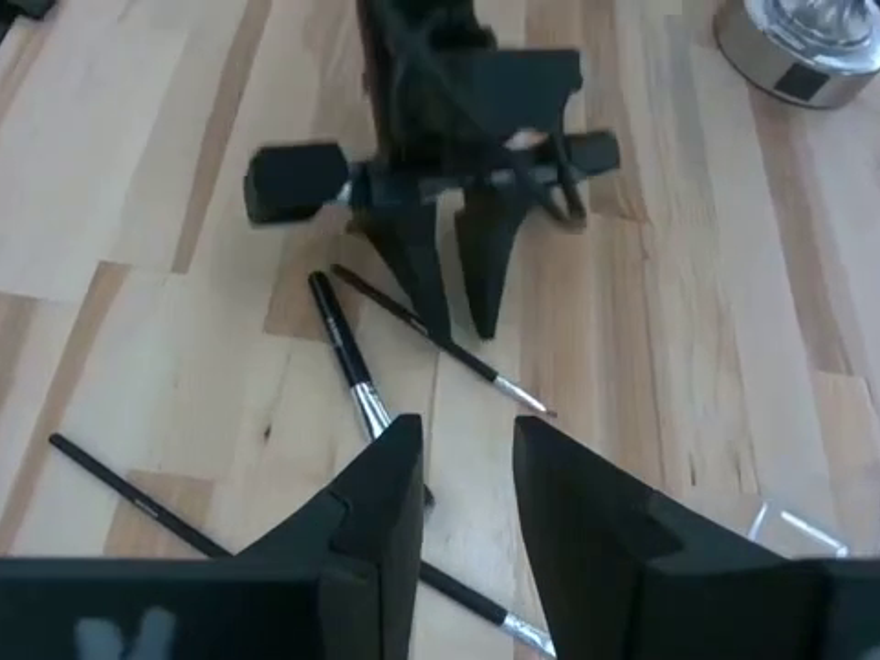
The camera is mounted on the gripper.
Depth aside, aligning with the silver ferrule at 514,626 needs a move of 3.2 cm right and 14.7 cm down.
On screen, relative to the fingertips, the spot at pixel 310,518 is lower.
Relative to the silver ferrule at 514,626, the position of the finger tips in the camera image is higher.
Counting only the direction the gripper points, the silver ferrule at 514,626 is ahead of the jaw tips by 9.5 cm.
